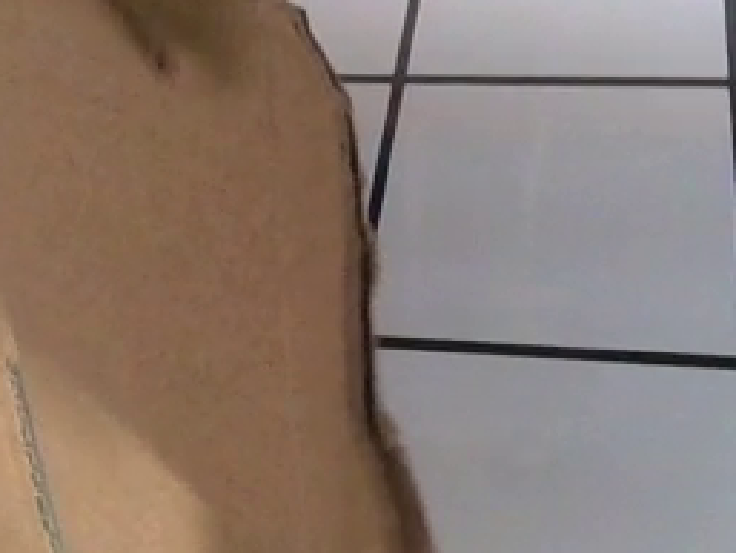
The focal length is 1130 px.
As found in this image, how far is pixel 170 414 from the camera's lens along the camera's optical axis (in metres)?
0.116

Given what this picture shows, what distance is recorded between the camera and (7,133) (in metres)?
0.123

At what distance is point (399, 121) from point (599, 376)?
10.7 cm

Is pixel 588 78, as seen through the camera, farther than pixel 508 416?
Yes

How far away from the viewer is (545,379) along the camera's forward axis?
282mm

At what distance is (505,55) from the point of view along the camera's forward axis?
0.358m

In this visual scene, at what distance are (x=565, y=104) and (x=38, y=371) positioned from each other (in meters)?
0.234

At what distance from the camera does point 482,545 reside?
0.838ft

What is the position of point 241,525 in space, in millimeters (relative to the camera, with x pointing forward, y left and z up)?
(112, 13, -25)

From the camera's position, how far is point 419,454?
272mm

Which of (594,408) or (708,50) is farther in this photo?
(708,50)

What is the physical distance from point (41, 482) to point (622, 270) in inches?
7.40

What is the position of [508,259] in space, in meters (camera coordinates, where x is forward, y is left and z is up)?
(0.307, -0.037, 0.004)

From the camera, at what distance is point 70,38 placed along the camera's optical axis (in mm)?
107

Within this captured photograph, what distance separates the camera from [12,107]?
0.393 feet

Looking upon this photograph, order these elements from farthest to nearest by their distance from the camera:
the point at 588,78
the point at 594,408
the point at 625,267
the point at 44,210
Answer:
the point at 588,78, the point at 625,267, the point at 594,408, the point at 44,210

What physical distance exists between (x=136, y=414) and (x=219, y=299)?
2.8cm

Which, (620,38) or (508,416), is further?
(620,38)

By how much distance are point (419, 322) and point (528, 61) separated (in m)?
0.104

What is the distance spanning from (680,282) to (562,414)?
0.051 meters

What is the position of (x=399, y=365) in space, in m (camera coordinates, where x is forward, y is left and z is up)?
(0.289, -0.008, -0.023)

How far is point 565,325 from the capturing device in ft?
0.957

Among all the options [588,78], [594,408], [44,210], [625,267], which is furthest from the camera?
[588,78]
